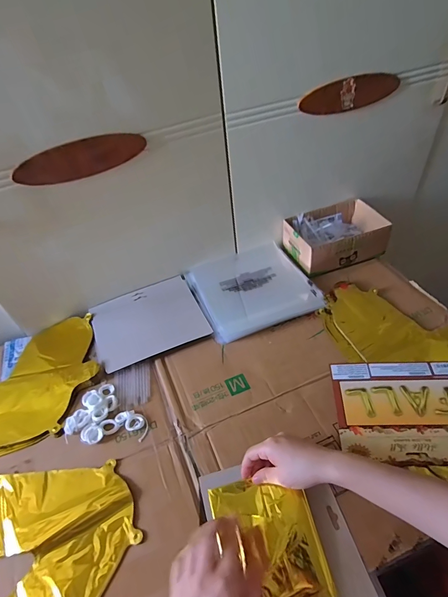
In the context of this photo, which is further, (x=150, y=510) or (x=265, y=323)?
(x=265, y=323)

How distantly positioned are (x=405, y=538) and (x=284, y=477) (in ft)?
0.55

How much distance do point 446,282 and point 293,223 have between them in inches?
32.07

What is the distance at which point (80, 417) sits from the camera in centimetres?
51.7

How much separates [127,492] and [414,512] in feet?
1.14

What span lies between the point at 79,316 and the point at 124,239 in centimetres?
18.1

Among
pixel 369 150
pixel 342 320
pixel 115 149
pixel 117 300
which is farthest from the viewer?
pixel 369 150

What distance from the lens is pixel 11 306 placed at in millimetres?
641

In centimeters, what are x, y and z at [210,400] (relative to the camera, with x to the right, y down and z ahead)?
(-2.1, 16.4, 52.9)

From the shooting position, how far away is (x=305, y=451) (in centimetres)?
38.0

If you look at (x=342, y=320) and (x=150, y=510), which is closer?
(x=150, y=510)

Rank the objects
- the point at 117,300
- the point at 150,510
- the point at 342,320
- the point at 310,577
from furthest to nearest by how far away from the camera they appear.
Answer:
1. the point at 117,300
2. the point at 342,320
3. the point at 150,510
4. the point at 310,577

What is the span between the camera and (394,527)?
1.250ft

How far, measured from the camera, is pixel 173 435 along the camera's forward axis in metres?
0.49

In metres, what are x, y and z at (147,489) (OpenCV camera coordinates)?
(-0.104, 0.259, 0.436)

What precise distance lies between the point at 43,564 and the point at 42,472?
0.389ft

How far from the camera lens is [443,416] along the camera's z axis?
469mm

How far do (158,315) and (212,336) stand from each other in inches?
4.78

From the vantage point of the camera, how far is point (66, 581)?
0.37 meters

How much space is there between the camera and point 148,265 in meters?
0.73

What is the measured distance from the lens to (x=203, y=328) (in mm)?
633

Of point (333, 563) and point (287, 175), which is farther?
point (287, 175)

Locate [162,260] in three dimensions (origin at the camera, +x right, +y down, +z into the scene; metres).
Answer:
(-0.128, -0.076, 0.740)
